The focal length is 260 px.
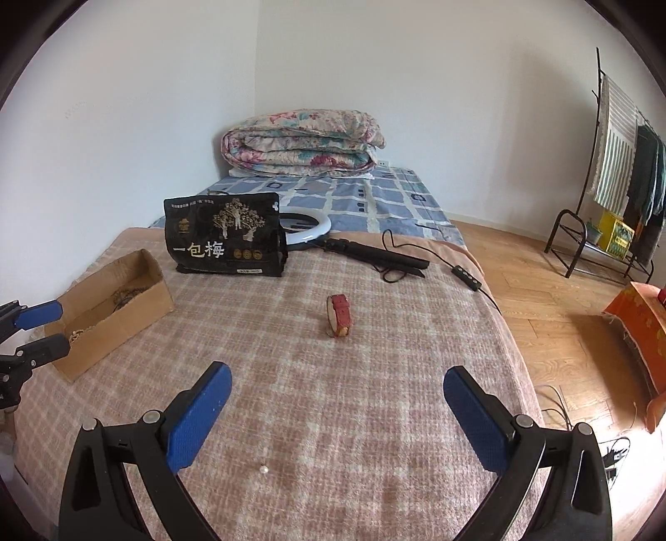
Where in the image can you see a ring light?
(308, 234)

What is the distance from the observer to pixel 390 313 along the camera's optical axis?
1.284 ft

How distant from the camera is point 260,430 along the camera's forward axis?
23.6 cm

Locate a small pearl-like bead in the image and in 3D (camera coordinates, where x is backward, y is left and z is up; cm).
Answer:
(263, 470), at (-19.8, 7.1, -17.8)

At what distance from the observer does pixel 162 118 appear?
606 mm

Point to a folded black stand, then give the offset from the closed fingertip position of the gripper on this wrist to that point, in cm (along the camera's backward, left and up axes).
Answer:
[374,254], offset (-36.5, -7.6, 10.5)

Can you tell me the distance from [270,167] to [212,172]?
29.7cm

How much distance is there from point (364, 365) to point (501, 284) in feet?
3.565

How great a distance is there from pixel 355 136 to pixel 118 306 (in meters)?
1.026

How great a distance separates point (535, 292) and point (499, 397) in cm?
111.8

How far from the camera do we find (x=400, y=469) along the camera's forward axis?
207 mm

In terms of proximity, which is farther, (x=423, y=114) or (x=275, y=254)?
(x=423, y=114)

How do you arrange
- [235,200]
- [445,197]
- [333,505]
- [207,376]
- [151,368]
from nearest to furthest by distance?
1. [207,376]
2. [333,505]
3. [151,368]
4. [235,200]
5. [445,197]

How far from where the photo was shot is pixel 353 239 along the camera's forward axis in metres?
0.576

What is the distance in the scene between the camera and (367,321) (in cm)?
37.6

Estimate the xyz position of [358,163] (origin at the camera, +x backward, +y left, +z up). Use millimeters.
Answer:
(-1062, -104, 571)

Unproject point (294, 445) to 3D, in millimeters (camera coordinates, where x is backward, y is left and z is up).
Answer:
(-224, 41, -159)

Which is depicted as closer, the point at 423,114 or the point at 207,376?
the point at 207,376

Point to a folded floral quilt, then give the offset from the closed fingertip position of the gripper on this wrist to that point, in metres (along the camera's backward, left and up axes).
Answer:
(303,141), offset (-0.879, 0.143, 0.700)

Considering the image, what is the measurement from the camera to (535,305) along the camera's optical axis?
93.7cm

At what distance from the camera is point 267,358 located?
1.032 feet
